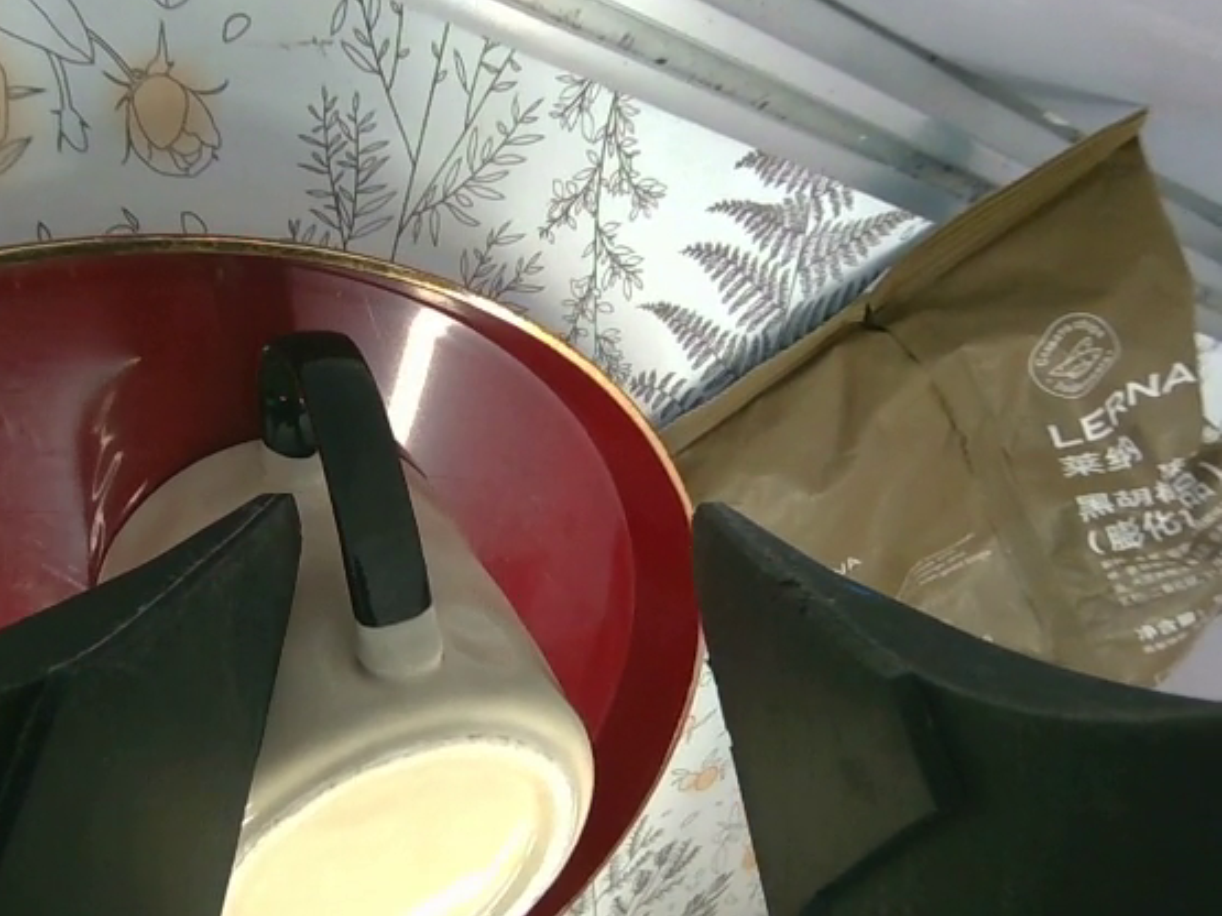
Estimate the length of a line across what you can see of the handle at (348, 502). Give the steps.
Actual span ≈ 6.3 cm
Edges: (297, 334), (400, 675)
Apparent span = √((400 - 297)² + (675 - 334)²) = 356 px
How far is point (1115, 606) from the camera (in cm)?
28.9
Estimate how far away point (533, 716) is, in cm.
14.2
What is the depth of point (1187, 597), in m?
0.282
